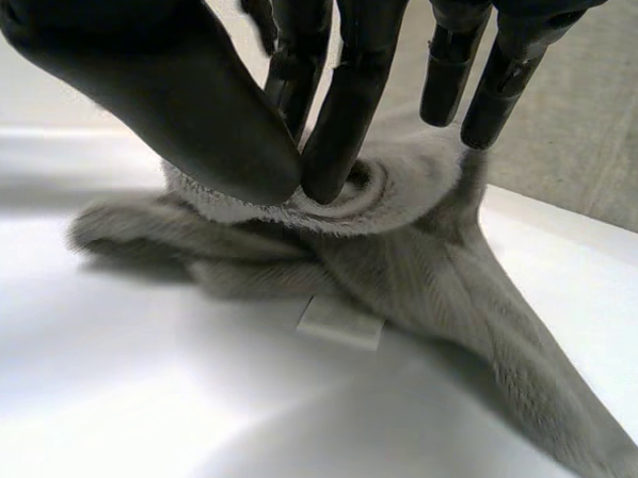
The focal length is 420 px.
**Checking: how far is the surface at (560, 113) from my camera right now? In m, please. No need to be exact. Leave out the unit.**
0.61

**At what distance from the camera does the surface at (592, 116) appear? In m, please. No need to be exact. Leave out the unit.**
0.58

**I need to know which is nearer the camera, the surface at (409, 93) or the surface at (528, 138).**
surface at (528, 138)

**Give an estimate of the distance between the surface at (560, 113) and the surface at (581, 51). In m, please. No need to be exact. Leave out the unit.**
0.08

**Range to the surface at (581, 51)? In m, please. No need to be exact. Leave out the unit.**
0.58

